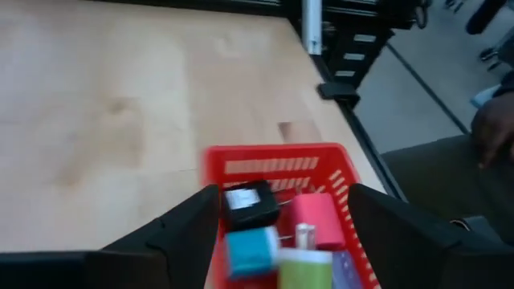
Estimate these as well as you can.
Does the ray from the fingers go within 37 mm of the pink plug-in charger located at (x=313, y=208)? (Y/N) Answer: N
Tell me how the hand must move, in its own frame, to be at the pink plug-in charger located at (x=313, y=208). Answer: 29 mm right; 51 mm down; 66 mm forward
